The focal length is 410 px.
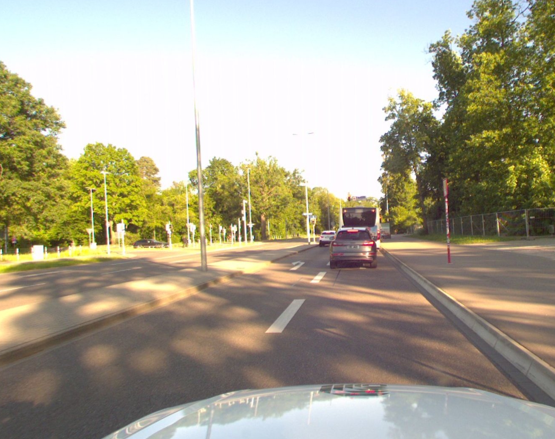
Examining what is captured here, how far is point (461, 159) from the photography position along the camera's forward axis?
4030cm

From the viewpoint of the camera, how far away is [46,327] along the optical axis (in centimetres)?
685

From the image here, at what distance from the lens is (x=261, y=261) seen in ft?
65.7

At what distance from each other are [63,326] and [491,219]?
110ft

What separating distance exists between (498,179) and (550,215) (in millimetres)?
6164

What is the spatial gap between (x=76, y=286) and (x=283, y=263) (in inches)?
351

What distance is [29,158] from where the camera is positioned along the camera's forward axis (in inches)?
1682

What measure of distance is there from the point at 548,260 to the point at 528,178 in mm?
18907

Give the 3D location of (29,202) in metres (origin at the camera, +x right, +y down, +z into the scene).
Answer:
(-22.01, -1.48, 42.27)

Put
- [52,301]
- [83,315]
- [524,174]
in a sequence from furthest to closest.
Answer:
[524,174] > [52,301] > [83,315]

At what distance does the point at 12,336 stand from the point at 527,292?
8.39 metres

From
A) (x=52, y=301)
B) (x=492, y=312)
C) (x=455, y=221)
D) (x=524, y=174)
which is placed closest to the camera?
(x=492, y=312)

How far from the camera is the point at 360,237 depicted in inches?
612

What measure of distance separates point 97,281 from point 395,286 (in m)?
10.3

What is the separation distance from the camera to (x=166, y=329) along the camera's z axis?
22.8 feet

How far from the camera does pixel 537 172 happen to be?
27.6 meters

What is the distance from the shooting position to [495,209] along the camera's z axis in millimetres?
28854

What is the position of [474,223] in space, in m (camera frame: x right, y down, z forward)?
(18.95, 0.33, 36.54)

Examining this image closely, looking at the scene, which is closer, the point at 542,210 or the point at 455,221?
the point at 542,210

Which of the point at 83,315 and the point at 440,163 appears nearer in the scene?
the point at 83,315

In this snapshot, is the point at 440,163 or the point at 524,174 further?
the point at 440,163

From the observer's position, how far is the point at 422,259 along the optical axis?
1630 centimetres

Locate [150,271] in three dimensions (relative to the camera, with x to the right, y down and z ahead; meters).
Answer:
(-5.08, 2.17, 18.43)
